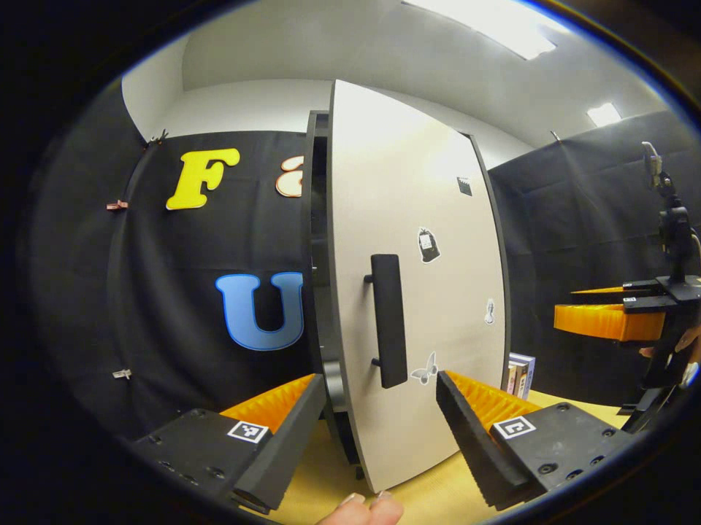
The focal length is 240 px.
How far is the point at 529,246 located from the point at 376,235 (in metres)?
1.288

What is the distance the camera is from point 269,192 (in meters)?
0.819

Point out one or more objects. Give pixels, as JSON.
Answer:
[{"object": "handle", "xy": [388, 321]}, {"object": "pale cabinet door", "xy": [407, 240]}]

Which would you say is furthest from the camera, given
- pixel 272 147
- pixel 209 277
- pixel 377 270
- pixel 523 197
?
pixel 523 197

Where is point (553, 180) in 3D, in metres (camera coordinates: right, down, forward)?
(0.994, -0.488, 0.777)

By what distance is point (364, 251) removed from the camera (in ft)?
0.727

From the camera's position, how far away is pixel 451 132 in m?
0.377

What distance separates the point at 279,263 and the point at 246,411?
2.420 ft

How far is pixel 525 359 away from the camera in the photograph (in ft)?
1.838

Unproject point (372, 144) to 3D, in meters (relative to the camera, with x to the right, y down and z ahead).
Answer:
(0.023, -0.166, 0.255)

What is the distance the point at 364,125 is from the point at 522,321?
4.801ft

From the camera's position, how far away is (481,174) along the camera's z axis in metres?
0.401

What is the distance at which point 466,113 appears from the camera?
1.478 metres

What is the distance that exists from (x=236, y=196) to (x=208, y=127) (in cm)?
50.8

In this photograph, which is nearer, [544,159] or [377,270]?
[377,270]

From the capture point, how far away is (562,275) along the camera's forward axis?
843 millimetres

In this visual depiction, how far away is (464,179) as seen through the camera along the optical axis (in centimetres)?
35.5

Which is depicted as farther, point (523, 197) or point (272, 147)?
point (523, 197)
